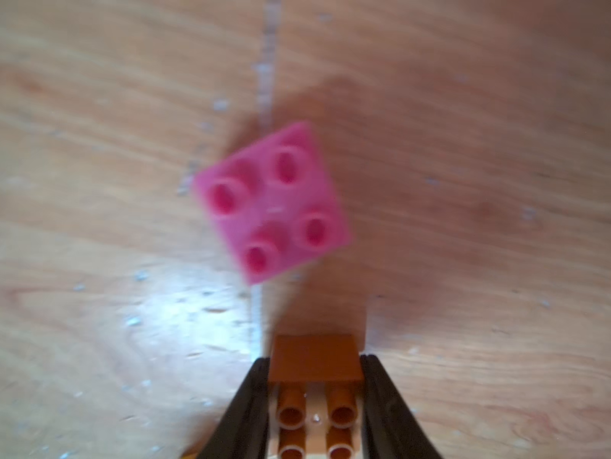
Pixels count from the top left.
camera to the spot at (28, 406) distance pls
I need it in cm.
It's 11.3 cm away.

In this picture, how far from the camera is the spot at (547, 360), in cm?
The camera is 10.6 cm from the spot at (547, 360).

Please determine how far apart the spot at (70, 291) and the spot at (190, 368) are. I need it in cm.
About 5.1 cm.

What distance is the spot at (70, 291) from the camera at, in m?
Approximately 0.097 m.

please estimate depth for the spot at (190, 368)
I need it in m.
Somewhere near 0.107 m.

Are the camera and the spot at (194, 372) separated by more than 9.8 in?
No.

